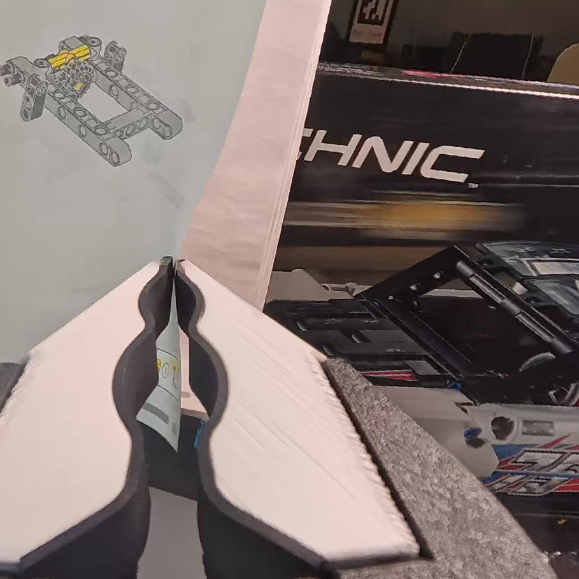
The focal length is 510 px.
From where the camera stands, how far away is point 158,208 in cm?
16.2

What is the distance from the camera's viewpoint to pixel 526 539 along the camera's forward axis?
7.2cm

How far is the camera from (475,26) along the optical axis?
10.466ft

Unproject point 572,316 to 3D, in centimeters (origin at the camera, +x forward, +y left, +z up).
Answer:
(24.0, -10.9, -1.3)

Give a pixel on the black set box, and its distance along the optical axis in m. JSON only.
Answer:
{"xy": [558, 167], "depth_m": 0.218}

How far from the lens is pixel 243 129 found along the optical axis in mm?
175

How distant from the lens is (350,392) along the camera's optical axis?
9.3 centimetres

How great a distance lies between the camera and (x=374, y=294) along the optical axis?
0.24 meters

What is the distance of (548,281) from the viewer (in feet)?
0.77

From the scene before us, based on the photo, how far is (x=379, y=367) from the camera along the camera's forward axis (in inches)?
10.27

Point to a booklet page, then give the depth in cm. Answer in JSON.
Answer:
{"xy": [30, 200], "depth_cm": 16.3}

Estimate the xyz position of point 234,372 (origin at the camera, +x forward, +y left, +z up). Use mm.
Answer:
(93, 11, -15)
